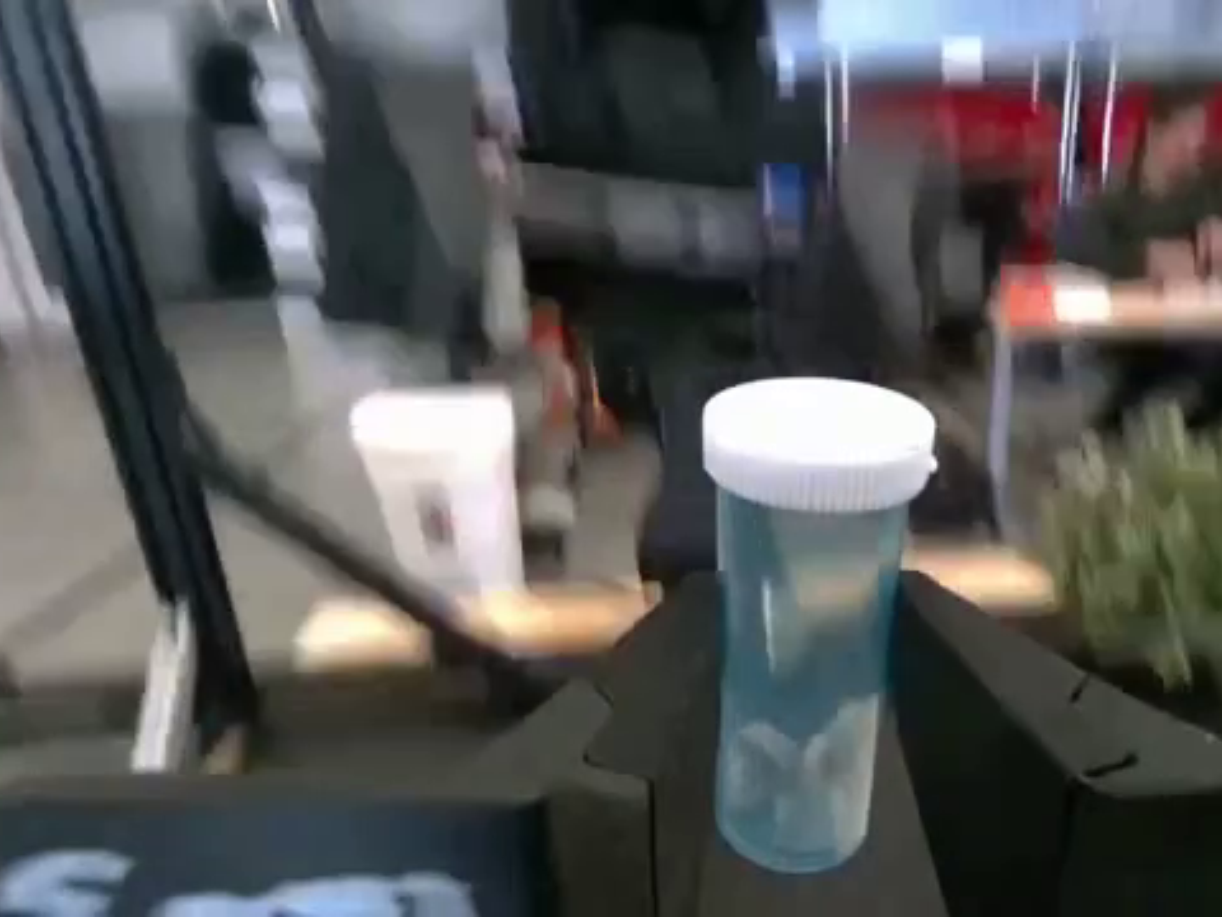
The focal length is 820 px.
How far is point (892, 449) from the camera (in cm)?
8.9
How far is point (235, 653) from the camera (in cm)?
60.2
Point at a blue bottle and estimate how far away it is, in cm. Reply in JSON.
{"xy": [821, 444], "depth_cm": 9.0}
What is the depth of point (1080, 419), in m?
3.423
